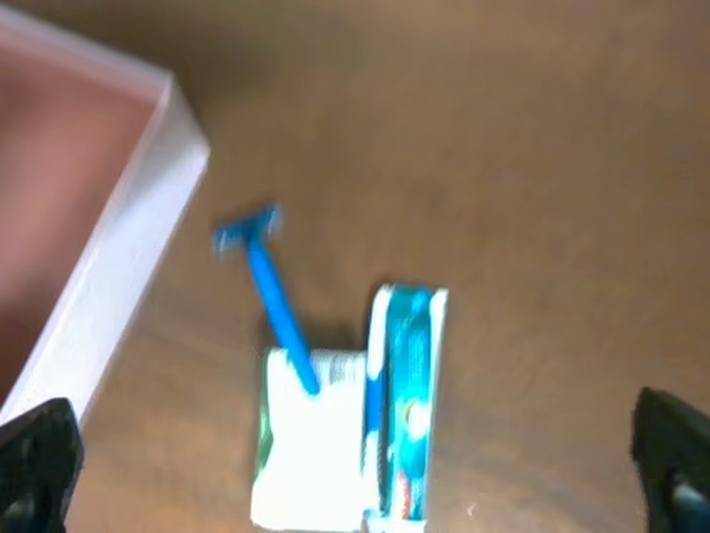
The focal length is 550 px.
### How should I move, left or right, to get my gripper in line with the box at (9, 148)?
Relative to the gripper, the box at (9, 148) is on the left.

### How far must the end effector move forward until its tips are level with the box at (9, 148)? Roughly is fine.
Ignoring sideways offset, the box at (9, 148) is ahead of the fingertips along the tool axis by 10 inches.

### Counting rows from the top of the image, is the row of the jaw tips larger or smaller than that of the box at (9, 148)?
The row number is larger for the jaw tips.

